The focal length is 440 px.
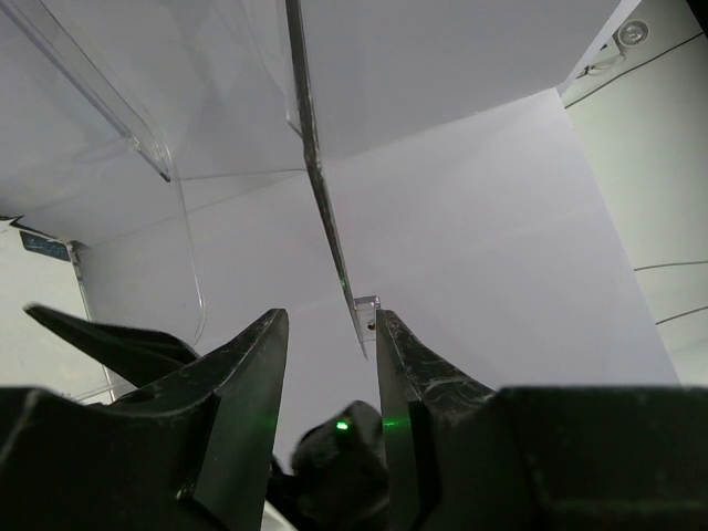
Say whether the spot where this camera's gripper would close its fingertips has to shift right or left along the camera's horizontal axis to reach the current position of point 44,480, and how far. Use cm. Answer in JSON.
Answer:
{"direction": "left", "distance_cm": 2.1}

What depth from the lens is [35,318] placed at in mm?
218

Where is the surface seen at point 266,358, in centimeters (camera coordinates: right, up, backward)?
(-2.1, -2.3, -11.4)

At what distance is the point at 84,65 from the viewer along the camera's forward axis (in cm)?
24.8

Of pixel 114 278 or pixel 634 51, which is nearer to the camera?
pixel 114 278

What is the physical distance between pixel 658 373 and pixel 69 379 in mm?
972

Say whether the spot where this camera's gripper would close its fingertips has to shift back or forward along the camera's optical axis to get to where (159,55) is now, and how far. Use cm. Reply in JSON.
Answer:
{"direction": "forward", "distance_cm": 29.2}

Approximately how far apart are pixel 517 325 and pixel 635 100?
1529 millimetres

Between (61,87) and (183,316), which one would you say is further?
(183,316)

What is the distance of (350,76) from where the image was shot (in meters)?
0.595

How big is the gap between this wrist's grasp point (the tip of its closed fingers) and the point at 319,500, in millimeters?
138

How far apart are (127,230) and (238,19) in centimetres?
51.9

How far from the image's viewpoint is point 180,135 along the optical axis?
23.19 inches

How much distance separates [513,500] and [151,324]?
86.2cm

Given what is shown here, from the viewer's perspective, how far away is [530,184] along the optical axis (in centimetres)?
81.3

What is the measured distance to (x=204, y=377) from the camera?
8.6 cm

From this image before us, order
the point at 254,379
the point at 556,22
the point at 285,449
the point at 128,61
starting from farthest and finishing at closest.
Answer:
1. the point at 285,449
2. the point at 556,22
3. the point at 128,61
4. the point at 254,379

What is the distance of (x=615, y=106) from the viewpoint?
1.754m

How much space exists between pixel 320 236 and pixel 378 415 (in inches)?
23.19

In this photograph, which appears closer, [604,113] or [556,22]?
[556,22]

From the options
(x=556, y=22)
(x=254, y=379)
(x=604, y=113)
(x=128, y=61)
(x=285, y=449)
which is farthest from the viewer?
(x=604, y=113)

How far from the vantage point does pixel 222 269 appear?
2.674 ft

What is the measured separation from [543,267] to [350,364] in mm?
396

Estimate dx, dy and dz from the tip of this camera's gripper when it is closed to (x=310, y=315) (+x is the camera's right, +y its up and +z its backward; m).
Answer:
(-0.060, -0.068, -0.650)

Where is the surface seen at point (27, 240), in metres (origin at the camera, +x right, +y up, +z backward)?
(-0.485, 0.044, -0.654)

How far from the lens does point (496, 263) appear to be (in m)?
0.796

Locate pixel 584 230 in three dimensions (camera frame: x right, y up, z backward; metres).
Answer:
(0.443, 0.072, -0.799)
